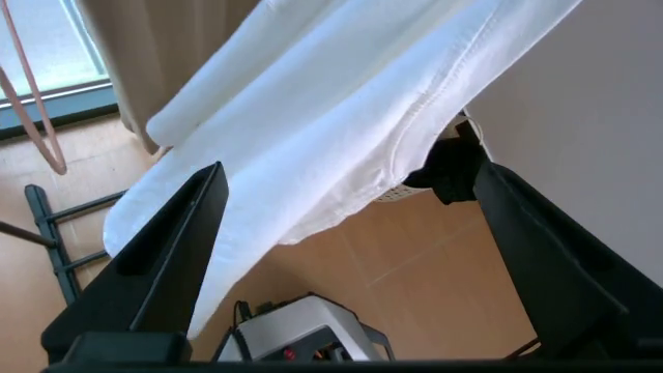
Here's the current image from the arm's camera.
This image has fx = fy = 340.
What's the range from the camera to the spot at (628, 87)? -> 110.9 centimeters or so.
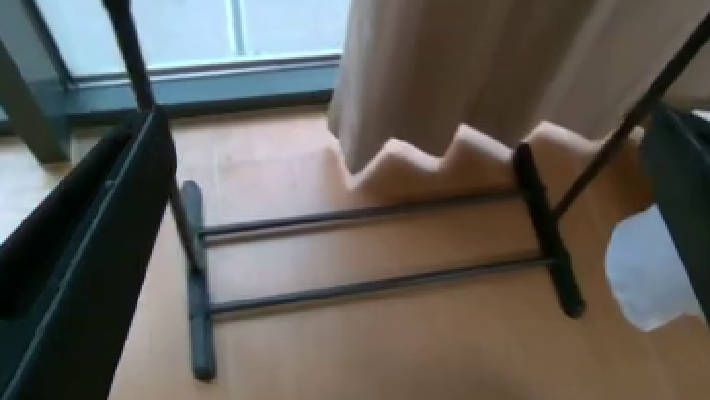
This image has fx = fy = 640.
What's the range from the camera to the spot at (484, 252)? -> 139.1 centimeters or so.
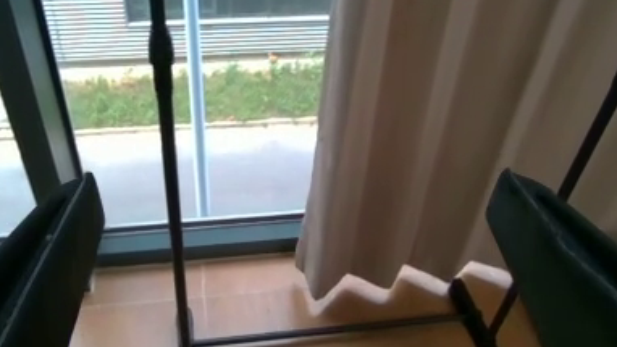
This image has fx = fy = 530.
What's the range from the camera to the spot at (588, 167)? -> 138.1 centimeters or so.
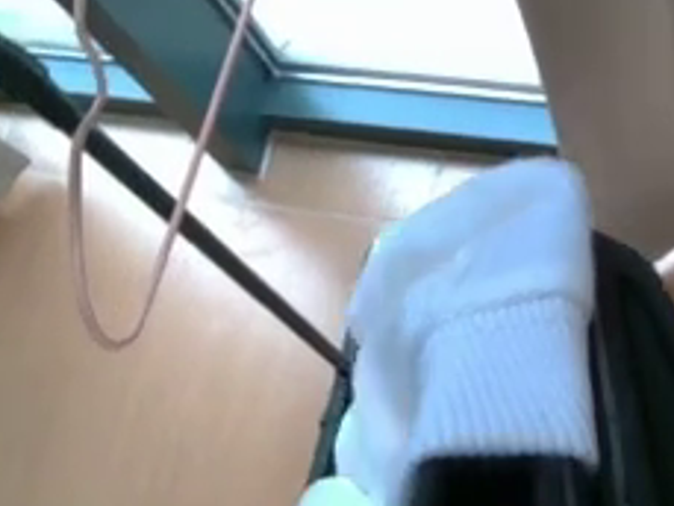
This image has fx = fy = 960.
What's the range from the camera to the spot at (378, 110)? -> 154.4 centimeters or so.
